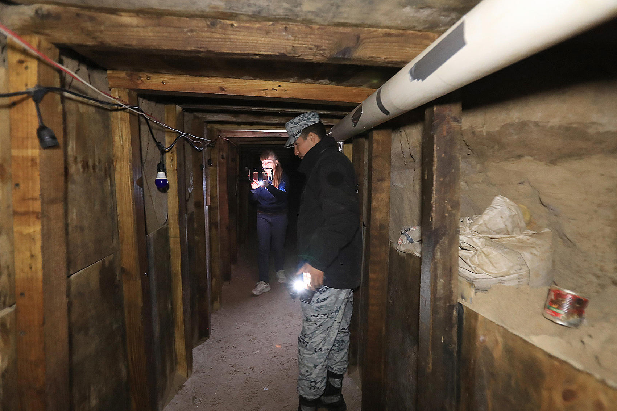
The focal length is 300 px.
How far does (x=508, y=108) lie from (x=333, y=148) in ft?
3.55

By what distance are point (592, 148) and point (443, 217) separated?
0.52 m

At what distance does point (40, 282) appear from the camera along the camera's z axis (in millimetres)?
1115

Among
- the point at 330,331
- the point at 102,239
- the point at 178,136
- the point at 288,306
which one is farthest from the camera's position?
the point at 288,306

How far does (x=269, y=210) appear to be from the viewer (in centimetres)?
469

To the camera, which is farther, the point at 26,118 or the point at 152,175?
the point at 152,175

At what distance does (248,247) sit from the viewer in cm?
733

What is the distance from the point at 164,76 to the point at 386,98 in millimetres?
1343

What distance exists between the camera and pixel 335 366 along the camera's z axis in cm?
244

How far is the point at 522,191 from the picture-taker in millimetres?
1289

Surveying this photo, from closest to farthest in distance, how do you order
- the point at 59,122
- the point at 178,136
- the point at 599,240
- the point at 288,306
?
the point at 599,240, the point at 59,122, the point at 178,136, the point at 288,306

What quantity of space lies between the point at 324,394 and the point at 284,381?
460 millimetres

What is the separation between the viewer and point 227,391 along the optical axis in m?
2.70

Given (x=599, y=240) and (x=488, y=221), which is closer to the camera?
(x=599, y=240)

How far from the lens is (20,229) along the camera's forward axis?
42.9 inches

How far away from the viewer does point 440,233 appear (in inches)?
48.3

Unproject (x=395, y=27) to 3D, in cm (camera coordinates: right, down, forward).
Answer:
(35, -71, 122)

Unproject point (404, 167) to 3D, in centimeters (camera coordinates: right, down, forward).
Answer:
(68, -26, 212)

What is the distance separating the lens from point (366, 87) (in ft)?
6.75

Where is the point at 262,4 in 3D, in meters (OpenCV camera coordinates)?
(-0.16, -0.69, 1.06)

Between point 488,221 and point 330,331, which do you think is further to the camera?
point 330,331

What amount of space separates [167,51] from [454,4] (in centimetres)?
107

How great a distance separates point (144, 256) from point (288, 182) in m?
3.26
